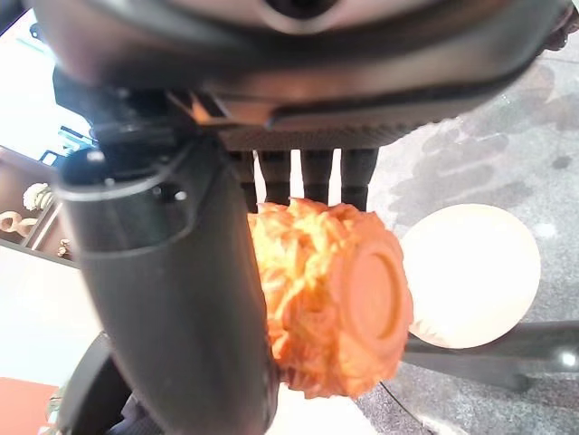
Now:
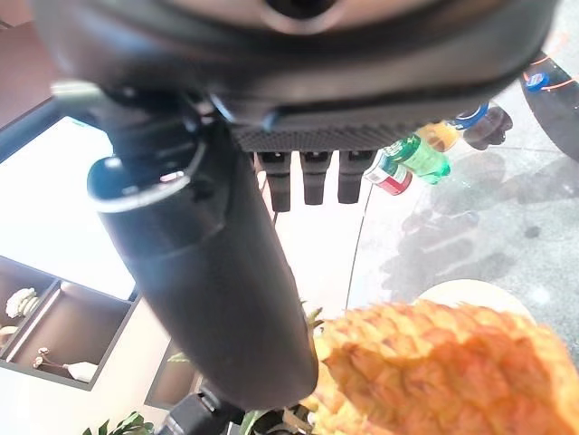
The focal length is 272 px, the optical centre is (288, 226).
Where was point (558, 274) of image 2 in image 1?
[575, 208]
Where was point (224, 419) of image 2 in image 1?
hidden
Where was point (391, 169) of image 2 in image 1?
hidden
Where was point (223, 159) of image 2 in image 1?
on the gripper
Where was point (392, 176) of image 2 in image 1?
hidden
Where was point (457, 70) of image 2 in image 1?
on the gripper
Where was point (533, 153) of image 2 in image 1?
out of view
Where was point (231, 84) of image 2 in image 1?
on the gripper
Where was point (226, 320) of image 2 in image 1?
moved
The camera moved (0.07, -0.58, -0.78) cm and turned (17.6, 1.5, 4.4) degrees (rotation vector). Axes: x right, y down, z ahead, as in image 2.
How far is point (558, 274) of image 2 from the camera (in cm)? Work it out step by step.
Same point in image 1: (575, 208)
Lens distortion: small
Corrected for the turn = (575, 208) rotated by (-17.6, -1.5, -4.4) degrees = (565, 270)
Disparity in x = 565 - 558 = 7 px, too small to triangulate
Depth by eye ≈ 29.6 cm
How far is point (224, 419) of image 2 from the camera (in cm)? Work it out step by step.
Same point in image 1: hidden, so can't triangulate
Depth by eye ≈ 17.5 cm
